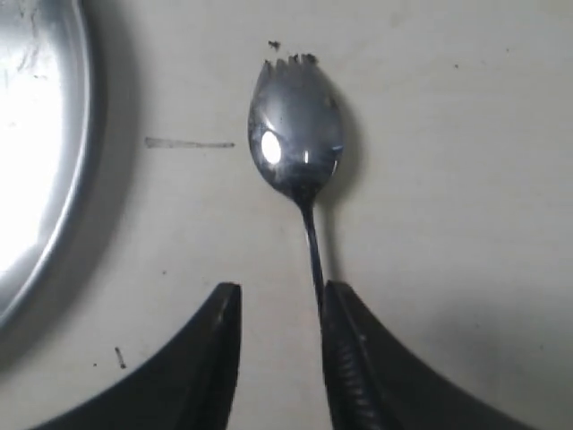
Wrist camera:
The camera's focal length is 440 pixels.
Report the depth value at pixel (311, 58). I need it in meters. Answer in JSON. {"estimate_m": 0.185}
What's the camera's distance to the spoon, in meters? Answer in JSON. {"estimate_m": 0.167}
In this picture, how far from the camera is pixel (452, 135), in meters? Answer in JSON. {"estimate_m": 0.176}
